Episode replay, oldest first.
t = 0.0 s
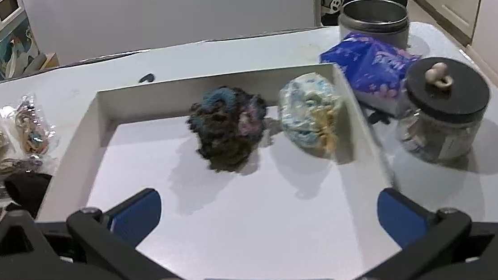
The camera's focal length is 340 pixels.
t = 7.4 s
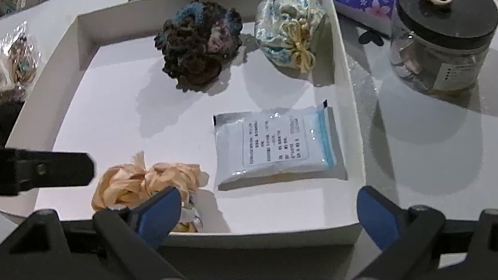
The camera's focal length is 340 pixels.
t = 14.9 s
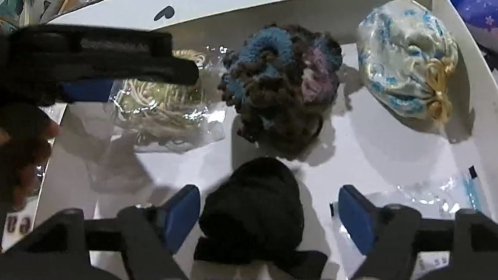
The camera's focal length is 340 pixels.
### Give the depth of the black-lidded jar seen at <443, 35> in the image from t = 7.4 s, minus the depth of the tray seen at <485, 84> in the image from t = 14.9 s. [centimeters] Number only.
5.1

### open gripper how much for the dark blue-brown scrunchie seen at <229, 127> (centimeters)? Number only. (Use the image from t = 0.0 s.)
8.5

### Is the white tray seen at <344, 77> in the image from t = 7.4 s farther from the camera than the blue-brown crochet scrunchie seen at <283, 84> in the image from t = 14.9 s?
Yes

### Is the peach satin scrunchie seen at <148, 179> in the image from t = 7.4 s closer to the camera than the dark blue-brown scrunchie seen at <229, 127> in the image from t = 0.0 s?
Yes

